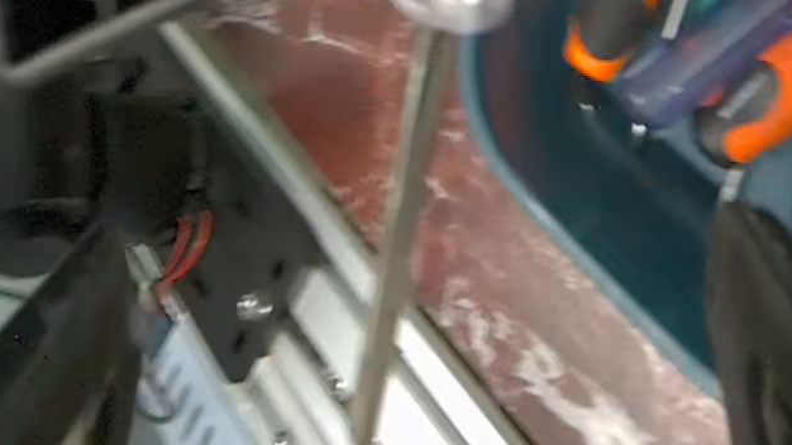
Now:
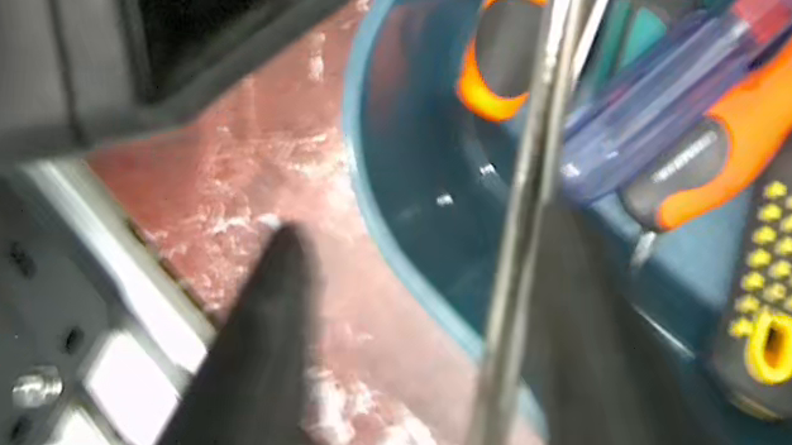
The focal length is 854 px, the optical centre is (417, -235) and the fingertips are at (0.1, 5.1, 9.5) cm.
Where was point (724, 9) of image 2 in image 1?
out of view
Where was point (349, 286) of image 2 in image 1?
[489, 234]
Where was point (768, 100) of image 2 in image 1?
out of view
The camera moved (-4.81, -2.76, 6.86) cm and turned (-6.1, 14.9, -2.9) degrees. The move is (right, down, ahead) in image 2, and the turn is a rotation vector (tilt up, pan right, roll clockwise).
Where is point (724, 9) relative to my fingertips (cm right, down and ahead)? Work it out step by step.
Same point in image 1: out of view, so can't triangulate
Estimated depth ~ 24.0 cm
Right of the camera ~ 8.6 cm
Down from the camera ~ 6.4 cm
Offset = (right, down, depth) - fingertips = (8.6, 6.4, 24.0) - (0.1, 5.1, 9.5) = (8.5, 1.3, 14.5) cm
Would the fingertips close on that exact spot? no
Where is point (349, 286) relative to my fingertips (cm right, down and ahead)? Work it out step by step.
Same point in image 1: (489, 234)
Lens distortion: small
With the camera's turn undone = (489, 234) rotated by (6.1, -14.9, 2.9) degrees = (246, 125)
Shift in y = 125 - 286 = -161 px
Pixels from centre = 125 - (-235) = 360 px
Depth = (focal length * move down - pixels from centre * move ahead) / shift = (854 * (-2.76) - 360 * 6.86) / (-161) = (-2357.04 - 2469.6) / (-161) = -4826.64 / (-161) = 30.0 cm
Right of the camera ~ -2.4 cm
Down from the camera ~ 17.1 cm
Offset = (right, down, depth) - fingertips = (-2.4, 17.1, 30.0) - (0.1, 5.1, 9.5) = (-2.5, 12.0, 20.5) cm
Would the fingertips close on that exact spot? no
